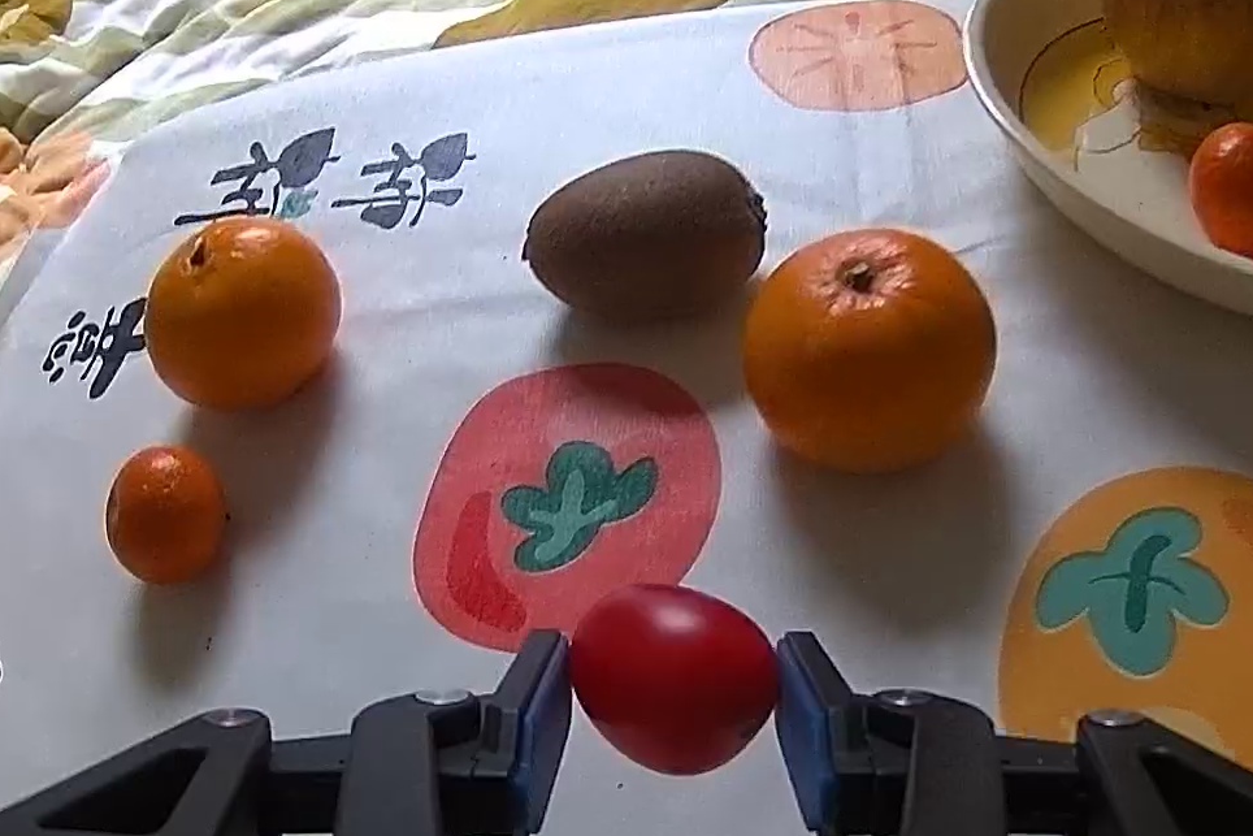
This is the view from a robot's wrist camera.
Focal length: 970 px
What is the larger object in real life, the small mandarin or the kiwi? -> The kiwi
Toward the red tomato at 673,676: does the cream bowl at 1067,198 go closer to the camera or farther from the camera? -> Closer
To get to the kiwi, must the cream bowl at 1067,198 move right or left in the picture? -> Left
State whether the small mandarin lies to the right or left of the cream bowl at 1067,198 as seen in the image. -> Left
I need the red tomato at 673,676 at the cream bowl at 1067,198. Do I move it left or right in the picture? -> Right
